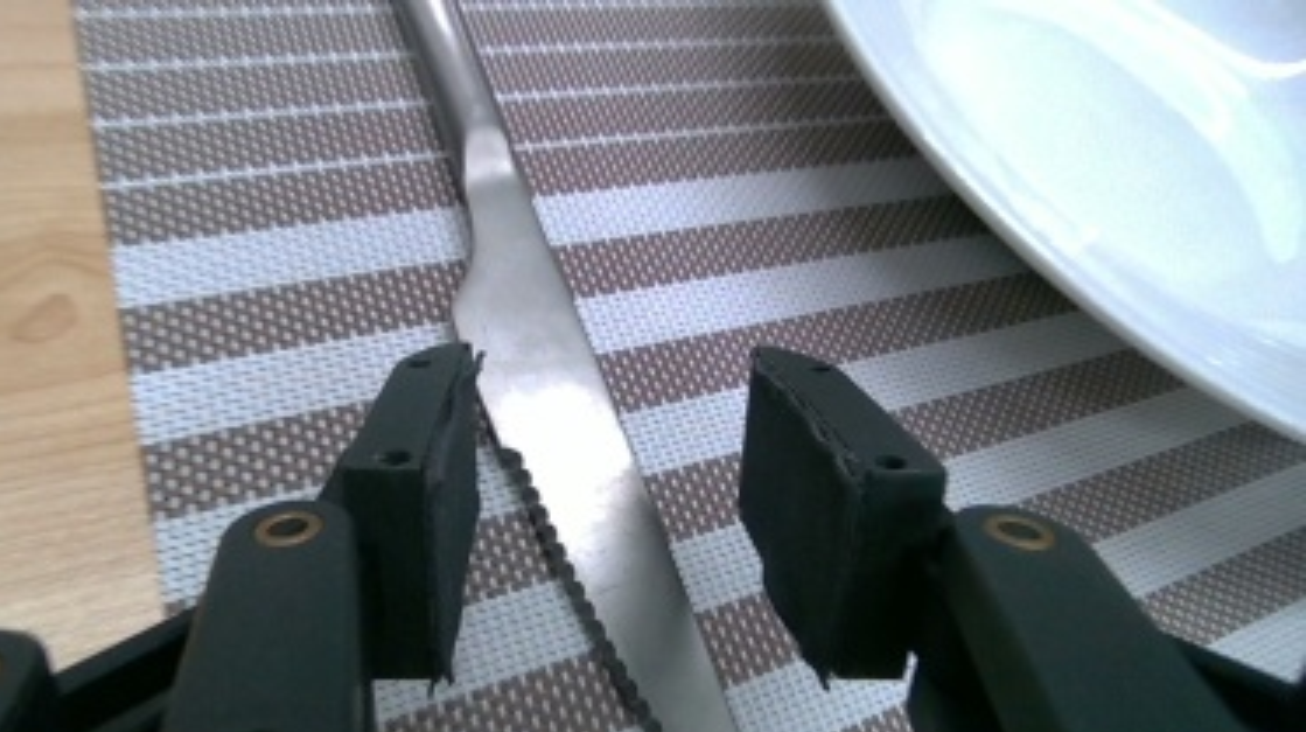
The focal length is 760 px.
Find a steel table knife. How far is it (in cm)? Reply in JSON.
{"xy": [523, 330], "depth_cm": 12.5}
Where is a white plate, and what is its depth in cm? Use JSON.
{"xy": [1136, 159], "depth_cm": 18.5}
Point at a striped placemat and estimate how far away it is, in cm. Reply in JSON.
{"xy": [260, 264], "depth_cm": 12.2}
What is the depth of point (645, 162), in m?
0.15
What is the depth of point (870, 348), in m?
0.14
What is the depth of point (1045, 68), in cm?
19.2
